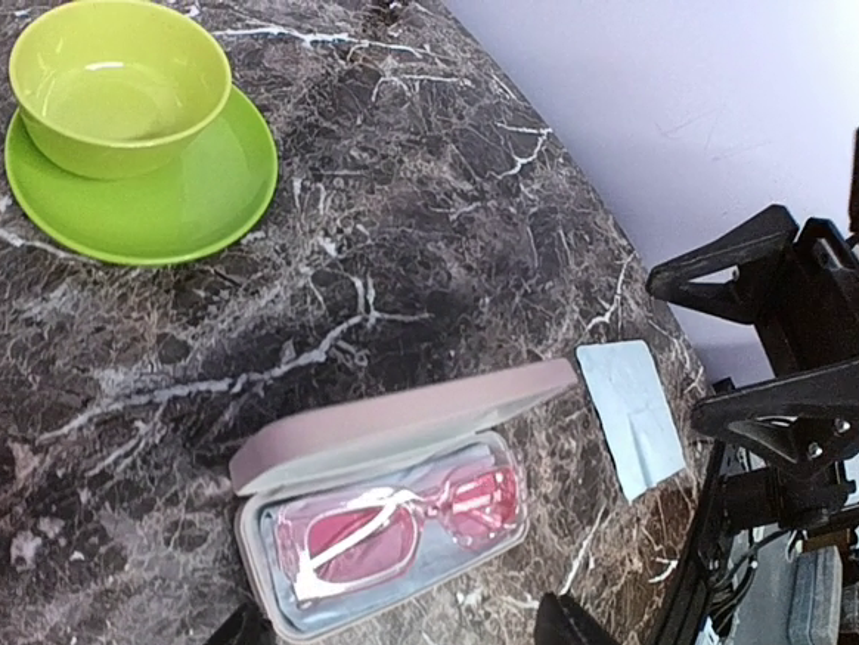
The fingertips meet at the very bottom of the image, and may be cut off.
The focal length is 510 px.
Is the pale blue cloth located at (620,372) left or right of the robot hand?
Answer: right
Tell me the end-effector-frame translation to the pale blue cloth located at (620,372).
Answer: right 19.6 cm, then down 9.8 cm, then forward 31.9 cm
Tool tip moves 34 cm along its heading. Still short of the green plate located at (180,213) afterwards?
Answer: no
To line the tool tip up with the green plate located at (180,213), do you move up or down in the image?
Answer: up
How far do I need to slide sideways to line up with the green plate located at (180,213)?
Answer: left 11.4 cm
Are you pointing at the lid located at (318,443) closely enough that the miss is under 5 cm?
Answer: yes
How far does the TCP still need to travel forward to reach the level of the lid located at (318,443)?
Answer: 6.9 cm
